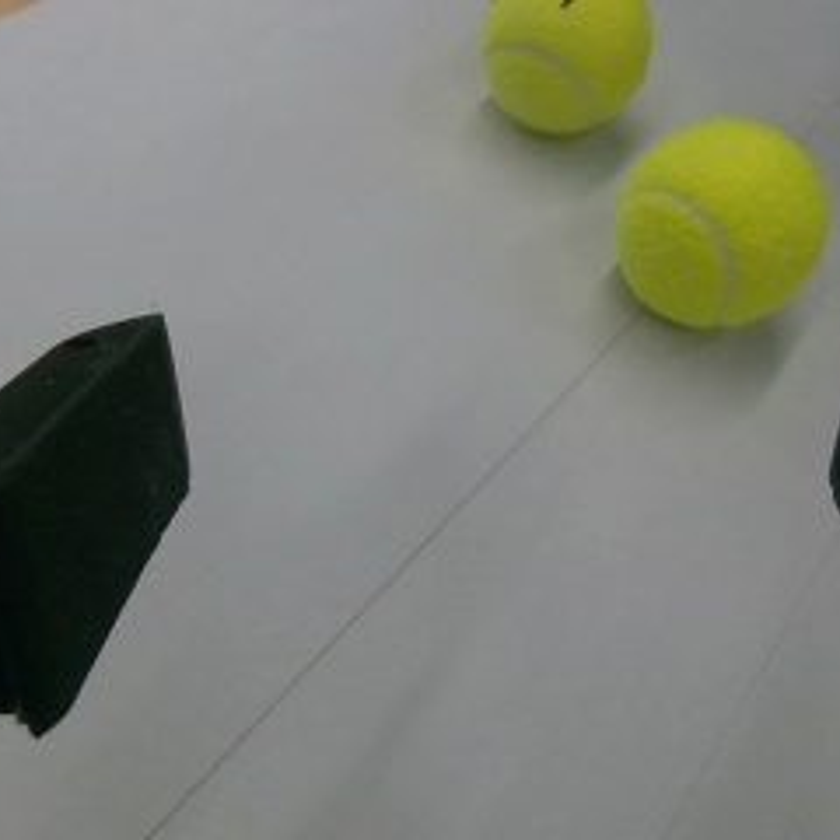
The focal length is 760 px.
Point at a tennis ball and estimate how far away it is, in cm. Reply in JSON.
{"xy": [568, 47], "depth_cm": 27.3}
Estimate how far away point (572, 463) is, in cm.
23.3
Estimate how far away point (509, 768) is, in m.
0.183
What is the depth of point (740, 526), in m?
0.227
